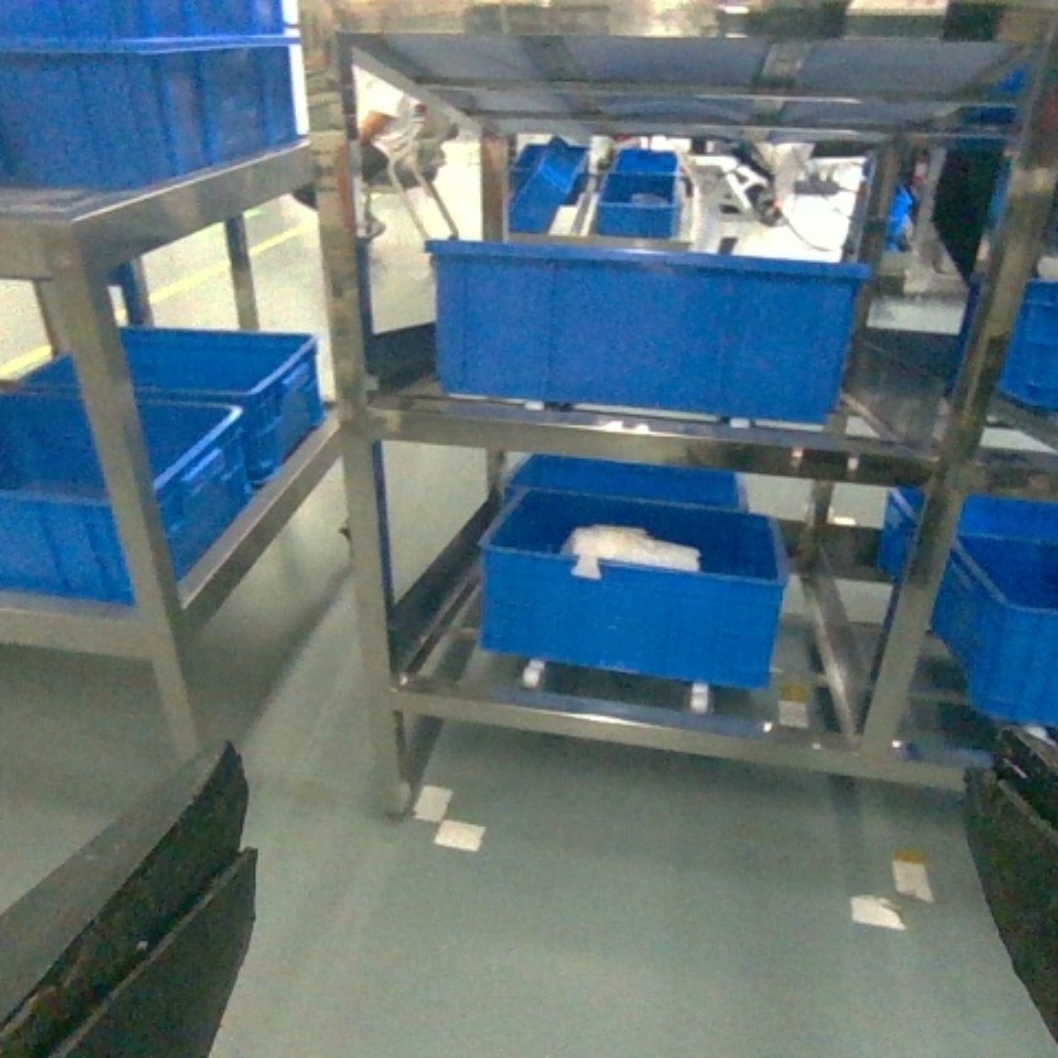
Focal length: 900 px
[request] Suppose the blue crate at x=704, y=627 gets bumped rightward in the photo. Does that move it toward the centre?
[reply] No.
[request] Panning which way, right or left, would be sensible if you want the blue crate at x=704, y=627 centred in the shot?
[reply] Right.
